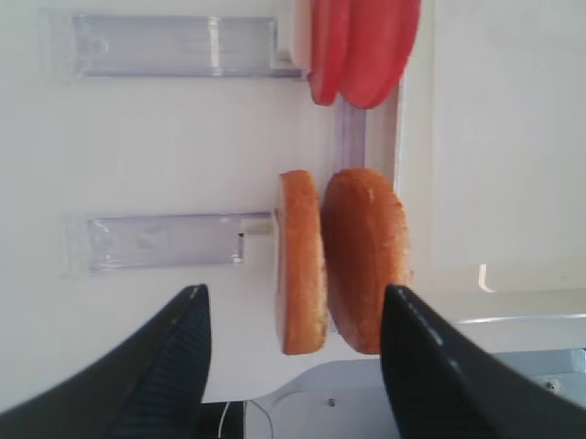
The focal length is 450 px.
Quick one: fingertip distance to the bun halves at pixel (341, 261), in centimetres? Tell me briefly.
11.1 cm in a straight line.
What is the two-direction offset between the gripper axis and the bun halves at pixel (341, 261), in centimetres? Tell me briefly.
The gripper should go 2.4 cm right and 4.3 cm down.
